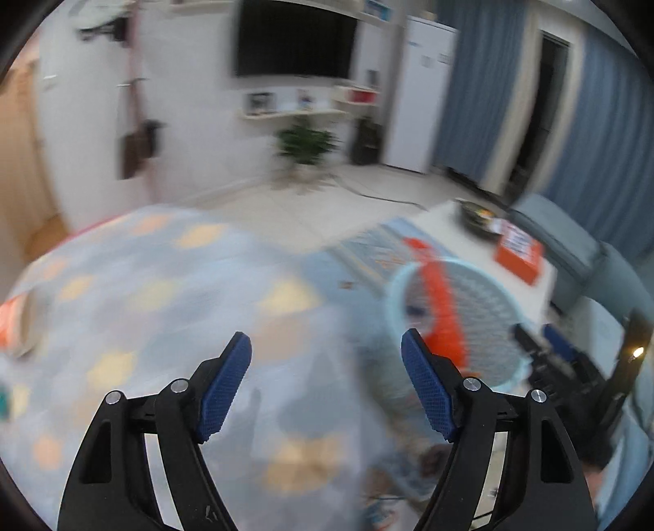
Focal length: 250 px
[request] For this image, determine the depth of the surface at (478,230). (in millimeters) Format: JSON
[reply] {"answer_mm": 935}
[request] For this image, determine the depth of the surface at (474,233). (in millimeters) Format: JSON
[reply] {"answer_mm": 970}
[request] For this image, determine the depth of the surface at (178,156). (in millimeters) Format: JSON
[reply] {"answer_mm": 1337}
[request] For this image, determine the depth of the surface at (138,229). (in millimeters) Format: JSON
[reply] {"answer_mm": 272}
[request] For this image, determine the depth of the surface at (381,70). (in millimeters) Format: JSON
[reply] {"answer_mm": 1863}
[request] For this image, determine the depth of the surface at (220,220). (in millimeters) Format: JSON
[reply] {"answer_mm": 295}
